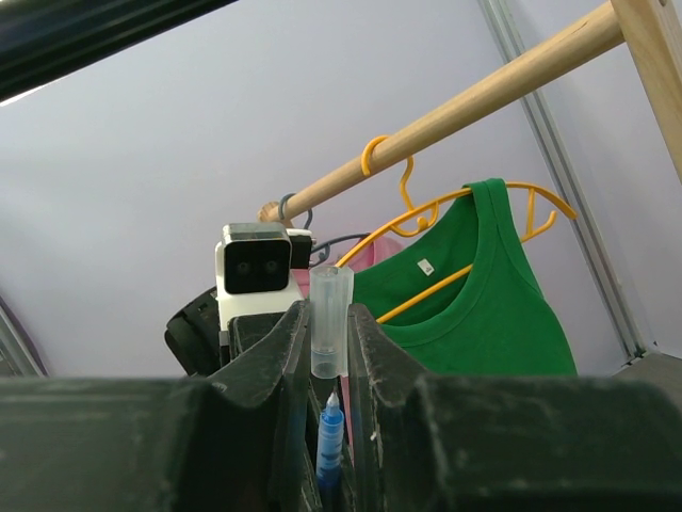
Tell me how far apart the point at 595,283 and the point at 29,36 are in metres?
2.572

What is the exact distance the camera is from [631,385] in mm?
34

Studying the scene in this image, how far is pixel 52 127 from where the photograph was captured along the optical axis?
0.680 metres

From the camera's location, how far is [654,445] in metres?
0.030

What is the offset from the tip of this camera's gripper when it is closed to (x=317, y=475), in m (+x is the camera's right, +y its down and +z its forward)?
(-0.006, 0.072, 0.026)

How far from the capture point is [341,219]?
0.770 meters

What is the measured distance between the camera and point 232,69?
722mm

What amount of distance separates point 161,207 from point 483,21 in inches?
27.16

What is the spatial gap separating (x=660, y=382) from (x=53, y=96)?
1151mm

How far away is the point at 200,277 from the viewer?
0.734 m

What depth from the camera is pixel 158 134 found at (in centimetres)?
70.8

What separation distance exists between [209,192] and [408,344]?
0.457 metres

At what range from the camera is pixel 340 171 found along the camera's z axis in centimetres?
49.3

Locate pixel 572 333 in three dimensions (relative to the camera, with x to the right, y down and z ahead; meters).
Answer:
(0.494, 0.151, 0.864)

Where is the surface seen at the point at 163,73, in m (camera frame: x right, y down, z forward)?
(-0.291, -0.318, 0.704)

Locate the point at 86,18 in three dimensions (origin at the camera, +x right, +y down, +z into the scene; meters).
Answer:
(-1.296, -1.262, 2.160)

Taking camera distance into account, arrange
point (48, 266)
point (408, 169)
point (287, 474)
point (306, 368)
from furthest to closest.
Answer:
point (48, 266), point (408, 169), point (306, 368), point (287, 474)

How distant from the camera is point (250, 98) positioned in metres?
0.730

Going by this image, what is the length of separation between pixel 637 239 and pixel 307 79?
66.4 cm

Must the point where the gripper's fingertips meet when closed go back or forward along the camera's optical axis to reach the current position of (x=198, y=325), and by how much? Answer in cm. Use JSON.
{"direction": "forward", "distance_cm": 16.7}

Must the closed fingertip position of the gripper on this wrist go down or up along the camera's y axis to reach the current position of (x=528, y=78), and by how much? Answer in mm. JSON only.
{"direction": "up", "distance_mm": 151}

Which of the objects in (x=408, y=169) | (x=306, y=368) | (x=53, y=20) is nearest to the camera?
(x=306, y=368)

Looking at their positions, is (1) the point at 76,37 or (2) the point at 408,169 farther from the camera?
(1) the point at 76,37

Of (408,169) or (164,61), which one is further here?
(164,61)

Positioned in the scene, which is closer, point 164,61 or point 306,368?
point 306,368

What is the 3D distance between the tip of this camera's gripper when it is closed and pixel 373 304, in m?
0.314

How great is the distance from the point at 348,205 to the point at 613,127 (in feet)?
1.533
